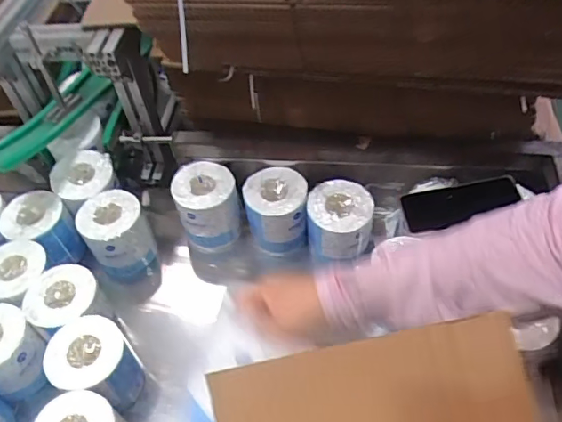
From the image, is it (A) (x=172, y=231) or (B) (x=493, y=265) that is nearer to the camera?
(B) (x=493, y=265)

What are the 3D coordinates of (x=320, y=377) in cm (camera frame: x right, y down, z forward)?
(2.5, 10.6, 32.5)

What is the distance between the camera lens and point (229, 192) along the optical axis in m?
0.80

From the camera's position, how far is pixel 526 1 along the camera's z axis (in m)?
0.54

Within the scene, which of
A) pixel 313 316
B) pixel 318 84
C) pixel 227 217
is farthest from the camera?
pixel 227 217

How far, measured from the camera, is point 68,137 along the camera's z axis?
0.85 m

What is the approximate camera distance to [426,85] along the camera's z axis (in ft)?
2.28

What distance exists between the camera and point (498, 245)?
422 mm

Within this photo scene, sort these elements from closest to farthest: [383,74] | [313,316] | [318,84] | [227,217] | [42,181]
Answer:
[313,316]
[383,74]
[318,84]
[227,217]
[42,181]

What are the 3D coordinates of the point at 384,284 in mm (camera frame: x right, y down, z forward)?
(92, 65, 450)

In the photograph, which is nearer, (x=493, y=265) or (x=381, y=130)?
(x=493, y=265)

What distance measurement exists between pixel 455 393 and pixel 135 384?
0.52 metres

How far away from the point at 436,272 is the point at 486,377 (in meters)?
0.13

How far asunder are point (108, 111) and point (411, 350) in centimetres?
76.4

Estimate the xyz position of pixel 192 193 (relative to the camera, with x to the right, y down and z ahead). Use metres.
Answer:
(-0.139, -0.027, 0.792)

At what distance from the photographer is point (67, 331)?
0.66 meters

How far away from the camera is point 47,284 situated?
703 millimetres

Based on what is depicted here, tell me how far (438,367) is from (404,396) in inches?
1.13

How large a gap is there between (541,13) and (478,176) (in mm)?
291

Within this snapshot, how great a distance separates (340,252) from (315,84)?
0.839 ft

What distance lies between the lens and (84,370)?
620 millimetres

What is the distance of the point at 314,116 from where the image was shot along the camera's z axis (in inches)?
32.65
